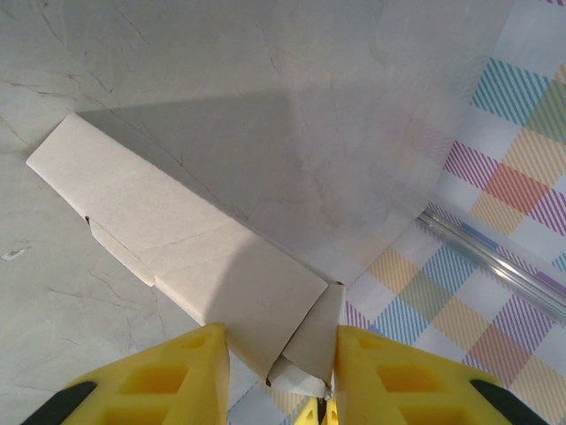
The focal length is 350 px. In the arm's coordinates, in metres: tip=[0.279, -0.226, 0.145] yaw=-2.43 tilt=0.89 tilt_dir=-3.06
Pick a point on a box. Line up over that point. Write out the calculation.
Box: at (177, 240)
Going straight down, the gripper lands at: (164, 227)
Offset right in the picture ≈ -0.001 m
Offset up in the picture ≈ 0.005 m (measured parallel to the ground, though from here the point appears below the landing spot)
Picture right, in the arm's axes = (cos(yaw), sin(yaw)) = (cos(-2.43), sin(-2.43)) = (-0.757, -0.653)
Picture up, in the arm's axes = (-sin(yaw), cos(yaw)) = (0.653, -0.757)
Move = offset right × picture right + offset up × picture up = -0.001 × (-0.757, -0.653) + 0.005 × (0.653, -0.757) = (0.004, -0.003) m
New position = tip + move = (0.279, -0.226) + (0.004, -0.003) = (0.283, -0.229) m
Length of the move = √(0.004² + (-0.003)²) = 0.005 m
Lined up before moving (within 0.02 m)? 0.005 < 0.02, so yes
